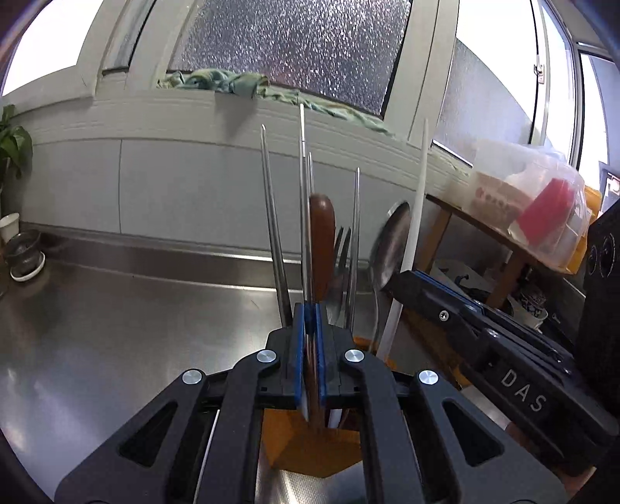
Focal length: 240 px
* **the spot at pixel <444, 162> camera range:** 35.2 cm
* **the spot at pixel <219, 379>/the spot at pixel <187, 118> closer to camera:** the spot at pixel <219, 379>
* **the spot at pixel <444, 162> to the spot at pixel <284, 241> straight line:** 30.8 cm
* **camera depth of the spot at pixel <281, 100>:** 24.7 cm
* **Euclidean the spot at pixel <187, 118>–the spot at pixel <281, 100>:** 11.5 cm
* **camera-to-spot at pixel <502, 164> distance:** 25.1 cm
* **distance from camera to the spot at pixel <498, 145>:** 25.0 cm
